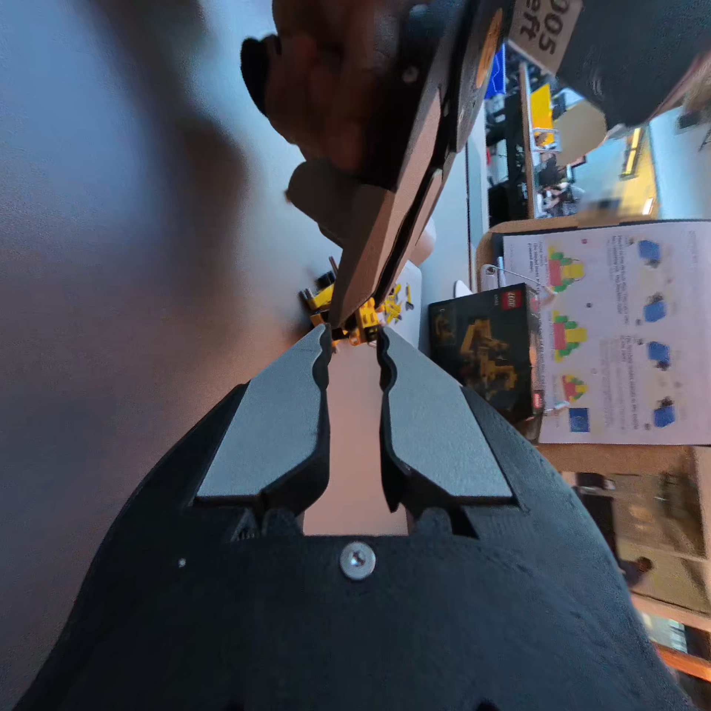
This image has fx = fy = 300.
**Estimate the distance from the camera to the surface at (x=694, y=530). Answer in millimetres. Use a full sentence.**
From where the picture was taken, the surface at (x=694, y=530) is about 4227 mm away.

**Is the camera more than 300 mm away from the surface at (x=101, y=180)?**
no

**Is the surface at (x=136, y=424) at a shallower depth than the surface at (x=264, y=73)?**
yes

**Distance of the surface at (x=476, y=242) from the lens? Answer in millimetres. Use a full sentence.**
The picture puts the surface at (x=476, y=242) at a depth of 636 mm.

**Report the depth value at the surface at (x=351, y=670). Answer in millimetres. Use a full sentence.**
Looking through the camera, the surface at (x=351, y=670) is about 39 mm away.

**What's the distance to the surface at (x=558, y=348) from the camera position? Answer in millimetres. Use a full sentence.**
From the viewpoint of this photo, the surface at (x=558, y=348) is 397 mm away.

